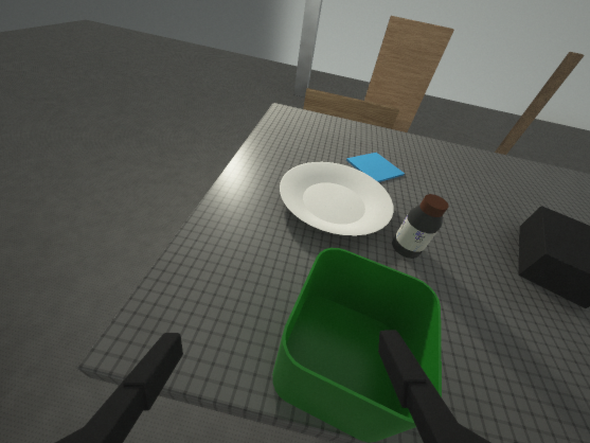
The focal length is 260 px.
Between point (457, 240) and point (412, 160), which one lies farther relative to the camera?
point (412, 160)

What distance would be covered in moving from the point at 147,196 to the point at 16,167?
847 millimetres

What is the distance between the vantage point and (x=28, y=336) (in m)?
1.01

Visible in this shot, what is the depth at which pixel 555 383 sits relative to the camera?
0.27 metres

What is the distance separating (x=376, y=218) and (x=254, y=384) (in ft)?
0.91

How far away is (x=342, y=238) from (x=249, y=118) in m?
2.57

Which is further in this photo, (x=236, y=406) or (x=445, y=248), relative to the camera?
(x=445, y=248)

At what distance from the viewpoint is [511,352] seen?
28.9 centimetres

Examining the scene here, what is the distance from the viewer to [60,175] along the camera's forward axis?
5.521 feet

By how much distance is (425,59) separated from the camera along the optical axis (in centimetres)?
215.3

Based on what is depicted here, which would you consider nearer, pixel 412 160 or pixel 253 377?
pixel 253 377

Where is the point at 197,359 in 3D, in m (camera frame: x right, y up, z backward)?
(-0.090, -0.128, -0.242)

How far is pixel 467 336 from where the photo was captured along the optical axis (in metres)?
0.30

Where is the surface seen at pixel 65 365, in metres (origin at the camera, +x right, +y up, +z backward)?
(-0.837, -0.525, -0.960)

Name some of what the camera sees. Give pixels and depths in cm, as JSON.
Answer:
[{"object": "bottle", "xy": [419, 226], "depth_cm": 33.4}, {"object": "tile", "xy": [375, 166], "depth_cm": 53.6}, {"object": "bin", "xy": [352, 343], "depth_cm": 26.9}, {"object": "box", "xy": [566, 258], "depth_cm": 34.1}, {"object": "plate", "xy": [336, 198], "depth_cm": 44.2}]

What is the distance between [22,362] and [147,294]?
1.14m

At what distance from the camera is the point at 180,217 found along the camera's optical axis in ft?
5.12

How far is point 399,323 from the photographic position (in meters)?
0.27
